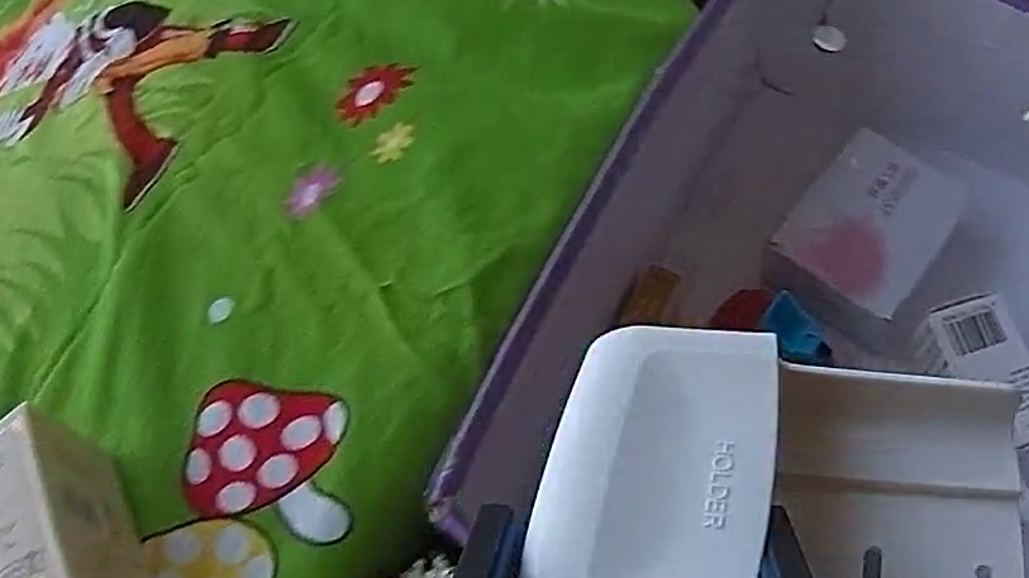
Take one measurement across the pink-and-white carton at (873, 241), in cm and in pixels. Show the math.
Physical size: about 6.5 cm
Endpoints: (801, 197), (924, 272)
Size in pixels = sqrt((924 - 801)^2 + (272 - 197)^2) = 144 px
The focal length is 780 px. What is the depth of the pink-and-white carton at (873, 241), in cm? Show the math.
Depth = focal length * physical size / size in pixels = 780 * 6.5 / 144 = 35.2 cm
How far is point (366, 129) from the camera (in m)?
0.29
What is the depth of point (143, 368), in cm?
24.5
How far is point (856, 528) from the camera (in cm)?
13.0
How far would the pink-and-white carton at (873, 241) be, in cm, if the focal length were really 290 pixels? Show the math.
Depth = focal length * physical size / size in pixels = 290 * 6.5 / 144 = 13.1 cm
